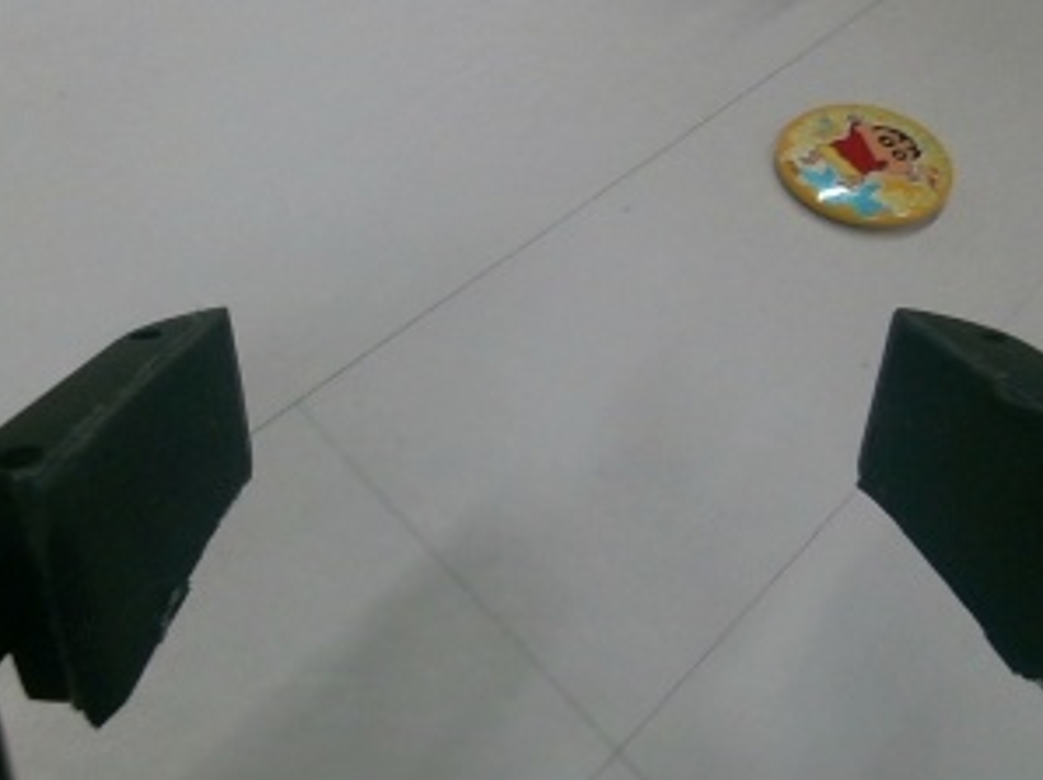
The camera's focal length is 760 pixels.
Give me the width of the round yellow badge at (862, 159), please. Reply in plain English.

roughly 44 mm

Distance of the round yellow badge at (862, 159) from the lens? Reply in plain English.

Close to 193 mm.

